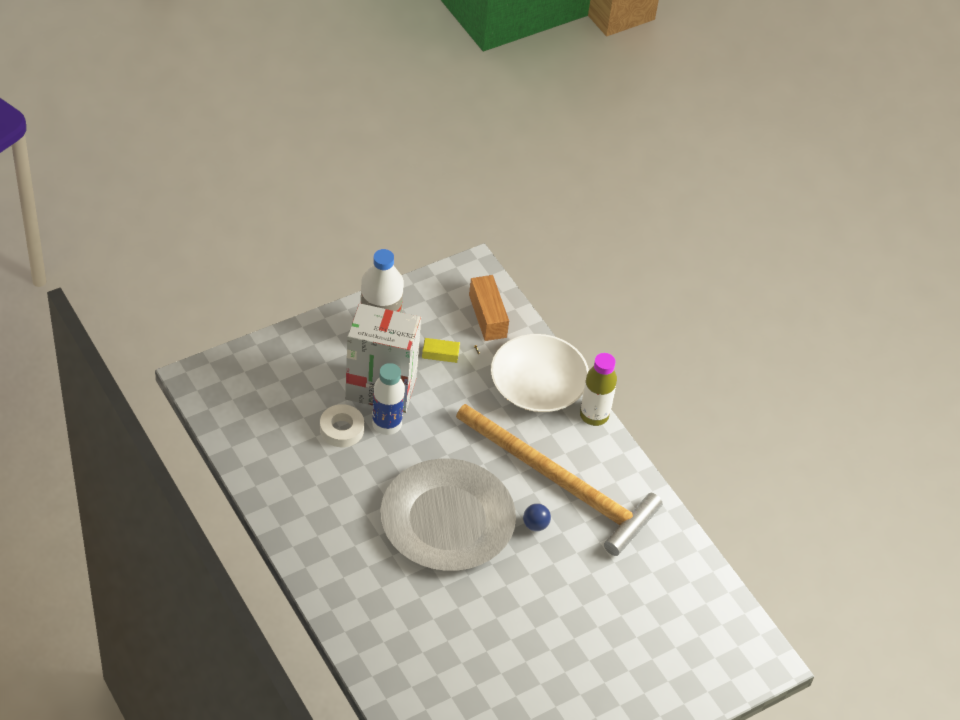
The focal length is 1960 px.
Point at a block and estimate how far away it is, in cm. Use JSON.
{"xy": [440, 350], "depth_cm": 295.2}
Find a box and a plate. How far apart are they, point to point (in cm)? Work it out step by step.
Box: pixel (380, 348), depth ≈ 279.4 cm
Plate: pixel (448, 514), depth ≈ 278.5 cm
Gap across the image ≈ 25.5 cm
Depth gap = 279.4 - 278.5 = 0.9 cm
Total distance = √(gap across the image² + depth gap²) = √(25.5² + 0.9²) = 25.5 cm
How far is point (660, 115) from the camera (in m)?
4.526
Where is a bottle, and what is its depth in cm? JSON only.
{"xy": [388, 400], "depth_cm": 280.6}
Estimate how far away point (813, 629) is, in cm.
368.2
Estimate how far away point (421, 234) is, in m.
4.236
